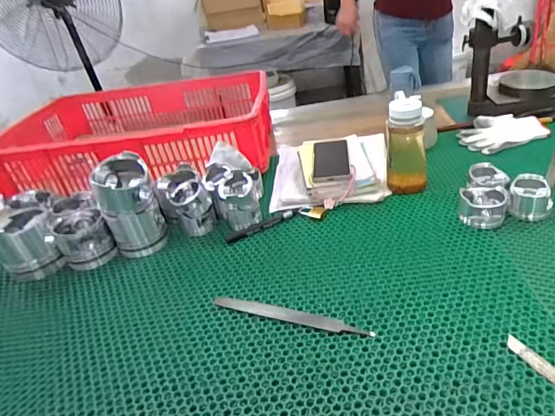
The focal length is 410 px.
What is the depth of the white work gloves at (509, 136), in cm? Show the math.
Opposite edges: (456, 136), (550, 131)
Real size across the line of sight: about 22.3 cm
Size in pixels = sqrt((550 - 456)^2 + (136 - 131)^2) = 94 px
Distance from the camera = focal length * real size / size in pixels = 410 * 22.3 / 94 = 97.3 cm
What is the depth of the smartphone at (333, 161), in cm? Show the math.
Opposite edges: (331, 140), (331, 180)
Real size across the line of sight: about 8.2 cm
Size in pixels = 180 - 140 = 40 px
Distance from the camera = focal length * real size / size in pixels = 410 * 8.2 / 40 = 84.0 cm
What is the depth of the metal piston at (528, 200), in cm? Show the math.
Opposite edges: (531, 173), (531, 222)
Real size across the line of sight: about 8.4 cm
Size in pixels = 222 - 173 = 49 px
Distance from the camera = focal length * real size / size in pixels = 410 * 8.4 / 49 = 70.3 cm
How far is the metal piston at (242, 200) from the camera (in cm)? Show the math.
Opposite edges: (238, 169), (238, 231)
Real size across the line of sight: about 11.4 cm
Size in pixels = 231 - 169 = 62 px
Distance from the camera = focal length * real size / size in pixels = 410 * 11.4 / 62 = 75.4 cm
